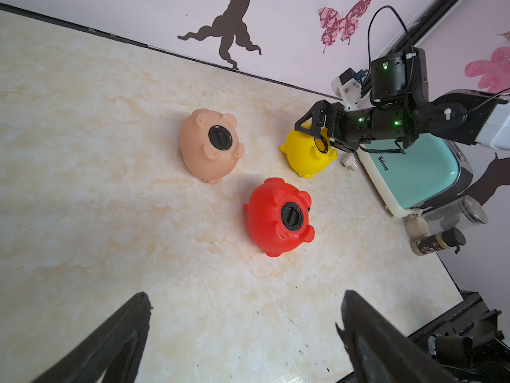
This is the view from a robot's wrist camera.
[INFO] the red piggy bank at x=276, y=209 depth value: 12.9 in
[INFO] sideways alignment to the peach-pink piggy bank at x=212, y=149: 1.9 in left
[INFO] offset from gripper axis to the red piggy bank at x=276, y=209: 2.0 in right / 3.7 in down
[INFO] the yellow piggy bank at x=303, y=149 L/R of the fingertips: right
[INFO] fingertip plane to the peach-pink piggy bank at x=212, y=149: 10.3 in
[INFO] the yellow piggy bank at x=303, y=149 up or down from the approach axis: down
